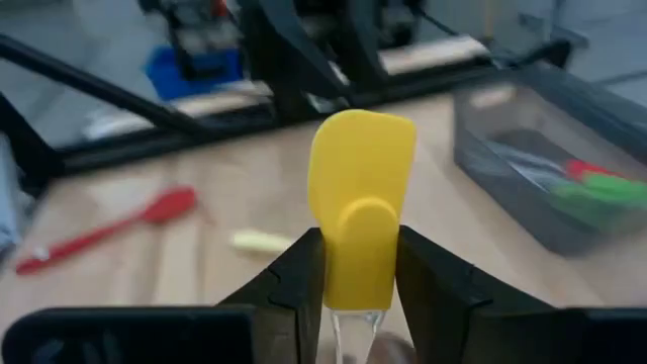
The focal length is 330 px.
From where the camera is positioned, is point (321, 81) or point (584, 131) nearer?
point (321, 81)

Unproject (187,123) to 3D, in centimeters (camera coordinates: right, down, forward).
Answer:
(-19.3, -8.5, 45.7)

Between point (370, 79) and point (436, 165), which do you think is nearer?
point (370, 79)

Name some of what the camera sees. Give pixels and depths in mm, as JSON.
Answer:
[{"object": "yellow spatula", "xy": [361, 192], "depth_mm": 94}]

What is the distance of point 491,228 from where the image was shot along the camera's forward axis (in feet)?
1.050

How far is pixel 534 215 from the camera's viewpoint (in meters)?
0.306

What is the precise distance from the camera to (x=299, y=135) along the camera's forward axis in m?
0.471

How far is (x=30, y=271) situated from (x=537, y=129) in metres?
0.613

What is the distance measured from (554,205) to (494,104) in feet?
0.523

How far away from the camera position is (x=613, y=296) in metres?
0.259

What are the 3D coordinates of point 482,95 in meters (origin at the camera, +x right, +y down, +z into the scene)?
(0.183, -0.104, 0.380)

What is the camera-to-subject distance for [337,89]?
0.170 m

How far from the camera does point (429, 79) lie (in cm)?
51.1

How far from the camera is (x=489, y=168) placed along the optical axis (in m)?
0.344

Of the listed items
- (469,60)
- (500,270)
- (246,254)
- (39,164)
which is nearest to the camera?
(500,270)

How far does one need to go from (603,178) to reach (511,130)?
12.7 centimetres

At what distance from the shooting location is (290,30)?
0.609ft

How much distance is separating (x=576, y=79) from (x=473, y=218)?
0.192m
